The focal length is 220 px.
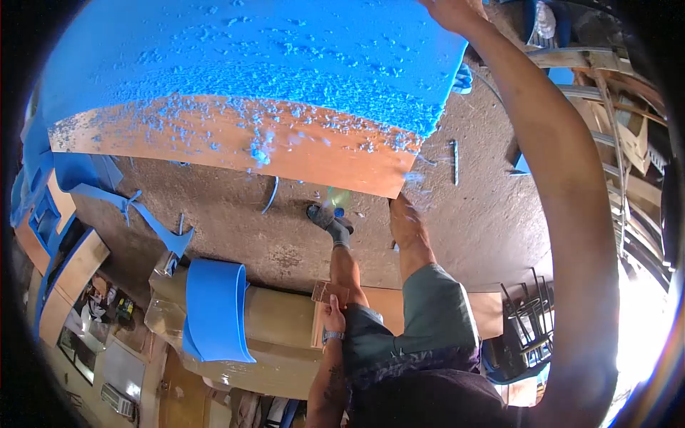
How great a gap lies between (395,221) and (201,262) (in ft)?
4.242

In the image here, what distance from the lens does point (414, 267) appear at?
0.505 meters

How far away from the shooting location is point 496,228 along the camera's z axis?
1.112 meters

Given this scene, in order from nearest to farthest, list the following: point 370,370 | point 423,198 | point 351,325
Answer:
point 370,370 → point 351,325 → point 423,198

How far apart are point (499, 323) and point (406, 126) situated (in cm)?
236.4

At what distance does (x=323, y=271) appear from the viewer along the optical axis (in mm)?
1336

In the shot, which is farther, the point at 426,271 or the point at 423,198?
the point at 423,198

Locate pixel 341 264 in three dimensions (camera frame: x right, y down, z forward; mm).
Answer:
(-18, 192, 798)

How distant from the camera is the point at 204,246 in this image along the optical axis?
1.225 meters

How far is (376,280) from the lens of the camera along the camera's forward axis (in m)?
1.423

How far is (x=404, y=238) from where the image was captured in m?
0.605

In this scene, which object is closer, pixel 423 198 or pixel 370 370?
pixel 370 370

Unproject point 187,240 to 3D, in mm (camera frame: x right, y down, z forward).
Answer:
(-1042, 180, 1151)

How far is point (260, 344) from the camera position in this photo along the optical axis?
173.0 cm

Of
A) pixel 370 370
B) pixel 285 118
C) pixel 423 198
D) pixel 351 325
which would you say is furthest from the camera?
pixel 423 198

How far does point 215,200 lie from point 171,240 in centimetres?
62.3

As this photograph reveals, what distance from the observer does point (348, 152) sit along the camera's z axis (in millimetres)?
426

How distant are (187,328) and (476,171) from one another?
1949mm

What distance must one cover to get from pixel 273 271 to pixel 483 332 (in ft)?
6.866

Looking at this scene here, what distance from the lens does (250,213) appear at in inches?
40.82

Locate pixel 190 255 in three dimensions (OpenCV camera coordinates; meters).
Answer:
(-1.166, 0.316, 1.311)

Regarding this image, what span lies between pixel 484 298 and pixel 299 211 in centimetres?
193.1

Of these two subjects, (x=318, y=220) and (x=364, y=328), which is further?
(x=318, y=220)
